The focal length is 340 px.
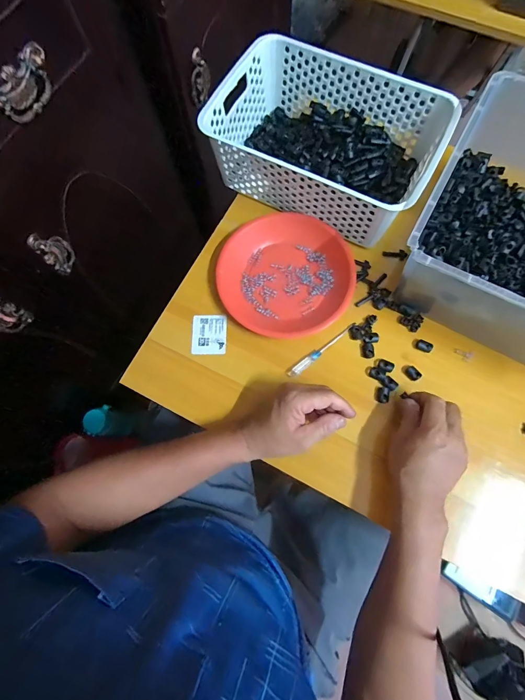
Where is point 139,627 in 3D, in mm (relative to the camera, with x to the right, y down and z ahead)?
(-90, 203, 246)

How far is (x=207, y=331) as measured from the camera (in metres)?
0.49

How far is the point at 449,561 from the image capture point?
23.19 inches

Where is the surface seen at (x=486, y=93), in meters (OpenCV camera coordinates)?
(0.273, -0.312, 0.410)

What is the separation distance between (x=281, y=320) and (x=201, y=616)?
0.34 metres

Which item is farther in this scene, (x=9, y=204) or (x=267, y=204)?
(x=267, y=204)

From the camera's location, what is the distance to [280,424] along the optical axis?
379 millimetres

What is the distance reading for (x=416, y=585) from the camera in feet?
1.11

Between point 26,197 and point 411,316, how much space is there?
532mm

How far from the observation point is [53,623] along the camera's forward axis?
8.48 inches

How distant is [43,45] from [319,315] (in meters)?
0.43

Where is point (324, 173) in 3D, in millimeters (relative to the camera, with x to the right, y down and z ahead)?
(96, -273, 519)

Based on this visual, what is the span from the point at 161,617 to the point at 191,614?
0.094ft

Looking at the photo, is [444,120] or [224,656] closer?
[224,656]

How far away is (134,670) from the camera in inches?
8.55

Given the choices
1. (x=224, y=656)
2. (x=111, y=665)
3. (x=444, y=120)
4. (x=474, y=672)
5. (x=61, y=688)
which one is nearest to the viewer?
(x=61, y=688)

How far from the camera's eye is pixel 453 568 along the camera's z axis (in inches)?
22.94

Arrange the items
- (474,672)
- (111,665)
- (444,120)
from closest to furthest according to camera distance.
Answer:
(111,665)
(444,120)
(474,672)

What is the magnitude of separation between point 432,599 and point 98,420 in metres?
0.66

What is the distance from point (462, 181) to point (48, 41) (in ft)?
1.74

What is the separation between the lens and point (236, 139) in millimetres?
546

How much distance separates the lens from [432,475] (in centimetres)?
36.3

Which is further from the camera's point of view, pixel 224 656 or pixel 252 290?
pixel 252 290
